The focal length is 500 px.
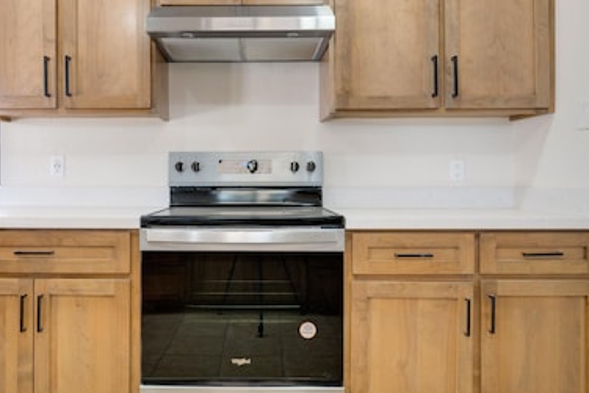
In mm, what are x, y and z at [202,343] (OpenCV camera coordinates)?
(-348, 549, 1894)

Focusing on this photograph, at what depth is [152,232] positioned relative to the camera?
185cm

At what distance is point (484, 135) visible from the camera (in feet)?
8.59

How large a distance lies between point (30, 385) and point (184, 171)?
1.11 meters

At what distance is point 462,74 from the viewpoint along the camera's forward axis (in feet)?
7.37

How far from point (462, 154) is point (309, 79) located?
858mm

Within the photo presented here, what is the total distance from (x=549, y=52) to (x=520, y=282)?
101cm

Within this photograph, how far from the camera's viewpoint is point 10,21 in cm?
206

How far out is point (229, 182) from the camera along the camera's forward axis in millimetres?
2443

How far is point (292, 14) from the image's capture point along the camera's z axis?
202cm

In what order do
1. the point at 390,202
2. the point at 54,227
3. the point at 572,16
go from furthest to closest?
the point at 390,202 → the point at 572,16 → the point at 54,227

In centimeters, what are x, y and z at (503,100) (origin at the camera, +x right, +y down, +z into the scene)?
(90, -42, 227)

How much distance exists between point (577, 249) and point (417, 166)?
81cm

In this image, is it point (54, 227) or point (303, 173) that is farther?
point (303, 173)

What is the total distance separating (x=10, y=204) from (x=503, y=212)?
232 cm

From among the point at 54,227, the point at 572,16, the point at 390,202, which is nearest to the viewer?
the point at 54,227

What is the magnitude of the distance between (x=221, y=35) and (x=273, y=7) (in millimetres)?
263

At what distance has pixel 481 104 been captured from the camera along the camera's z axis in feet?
7.43

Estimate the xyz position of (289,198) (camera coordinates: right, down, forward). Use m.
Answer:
(-0.03, 0.00, 2.46)

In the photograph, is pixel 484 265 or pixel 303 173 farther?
pixel 303 173

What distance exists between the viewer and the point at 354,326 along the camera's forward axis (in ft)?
6.39

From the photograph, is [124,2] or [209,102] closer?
[124,2]

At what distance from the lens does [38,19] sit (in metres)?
2.06
